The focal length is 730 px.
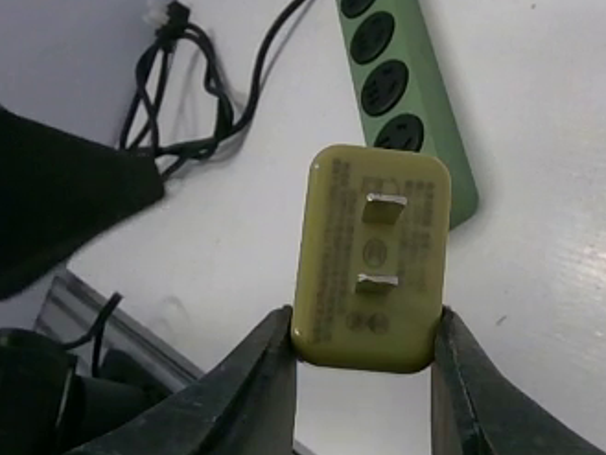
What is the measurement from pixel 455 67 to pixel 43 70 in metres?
0.482

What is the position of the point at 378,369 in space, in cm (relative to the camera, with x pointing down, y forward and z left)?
(2.1, 10.8, -1.1)

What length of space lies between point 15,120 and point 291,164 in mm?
302

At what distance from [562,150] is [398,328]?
0.253 metres

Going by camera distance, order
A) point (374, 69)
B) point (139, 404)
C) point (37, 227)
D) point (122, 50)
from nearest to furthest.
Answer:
point (37, 227) < point (374, 69) < point (139, 404) < point (122, 50)

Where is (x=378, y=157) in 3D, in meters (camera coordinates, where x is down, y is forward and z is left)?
(-0.013, 0.132, -0.014)

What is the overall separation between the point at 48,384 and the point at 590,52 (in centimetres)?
37.6

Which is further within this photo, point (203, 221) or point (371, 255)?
point (203, 221)

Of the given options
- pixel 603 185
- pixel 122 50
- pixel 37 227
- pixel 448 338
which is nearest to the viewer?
pixel 448 338

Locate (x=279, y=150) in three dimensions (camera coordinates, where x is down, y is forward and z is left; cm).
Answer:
(-5.7, 54.6, 1.7)

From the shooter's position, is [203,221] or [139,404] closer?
[139,404]

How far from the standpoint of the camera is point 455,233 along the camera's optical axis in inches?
15.10

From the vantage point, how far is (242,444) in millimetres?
82

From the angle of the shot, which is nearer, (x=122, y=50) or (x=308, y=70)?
(x=308, y=70)

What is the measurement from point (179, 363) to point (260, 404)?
0.473 m

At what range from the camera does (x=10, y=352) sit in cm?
46.4

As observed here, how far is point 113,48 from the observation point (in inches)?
31.09

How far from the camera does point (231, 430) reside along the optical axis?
0.091 metres

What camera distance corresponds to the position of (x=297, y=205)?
0.506m

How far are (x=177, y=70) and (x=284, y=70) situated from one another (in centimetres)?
19.3

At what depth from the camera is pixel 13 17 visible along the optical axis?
73.2 cm

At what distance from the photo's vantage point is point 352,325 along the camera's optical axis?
0.126m

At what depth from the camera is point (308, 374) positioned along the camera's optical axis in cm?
10.6
